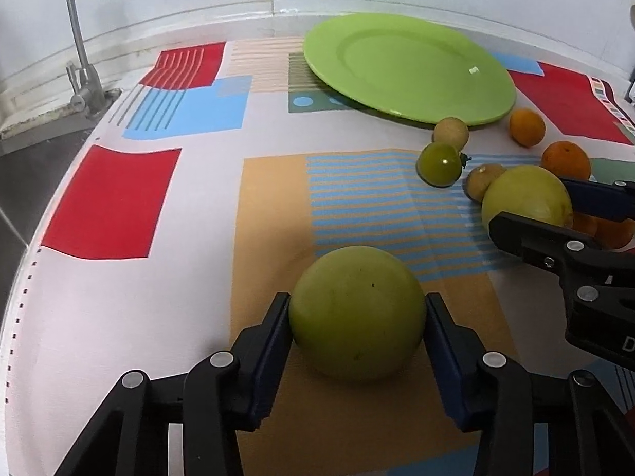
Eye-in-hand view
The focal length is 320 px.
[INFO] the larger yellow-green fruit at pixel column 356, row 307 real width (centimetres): 4.4
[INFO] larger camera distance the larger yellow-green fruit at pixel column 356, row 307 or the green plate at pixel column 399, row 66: green plate
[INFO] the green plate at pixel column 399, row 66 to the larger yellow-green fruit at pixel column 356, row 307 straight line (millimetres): 287
